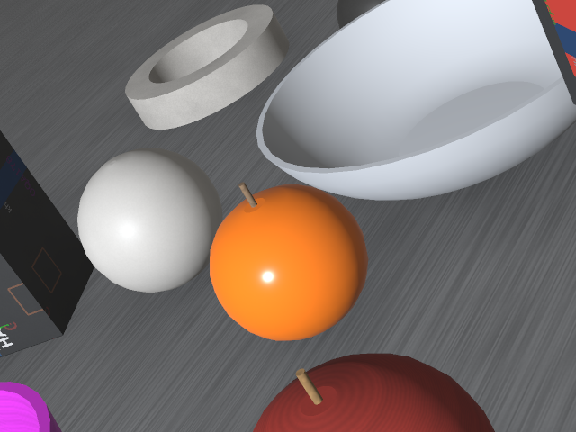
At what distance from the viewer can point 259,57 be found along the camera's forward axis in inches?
25.63

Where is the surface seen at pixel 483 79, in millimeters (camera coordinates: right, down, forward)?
(95, -66, 497)

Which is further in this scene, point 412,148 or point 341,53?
point 341,53

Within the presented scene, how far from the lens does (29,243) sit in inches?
19.67

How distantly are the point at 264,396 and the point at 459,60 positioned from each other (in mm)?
215

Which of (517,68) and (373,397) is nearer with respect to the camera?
(373,397)

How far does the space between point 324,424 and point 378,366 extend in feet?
0.07

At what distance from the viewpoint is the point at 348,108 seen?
509mm

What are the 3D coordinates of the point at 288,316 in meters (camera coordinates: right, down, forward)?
(0.000, 0.036, 0.372)

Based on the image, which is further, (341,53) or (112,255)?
(341,53)

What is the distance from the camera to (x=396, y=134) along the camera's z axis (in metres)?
0.49

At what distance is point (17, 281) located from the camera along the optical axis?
19.07 inches

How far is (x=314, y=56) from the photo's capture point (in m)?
0.51

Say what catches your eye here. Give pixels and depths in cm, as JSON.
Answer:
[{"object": "ball", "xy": [149, 220], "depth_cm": 44.4}]

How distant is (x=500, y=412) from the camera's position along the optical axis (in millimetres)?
318

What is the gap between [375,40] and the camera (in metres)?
0.52

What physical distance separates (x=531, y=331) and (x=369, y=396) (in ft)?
0.36

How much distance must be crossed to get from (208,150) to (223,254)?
0.762 feet
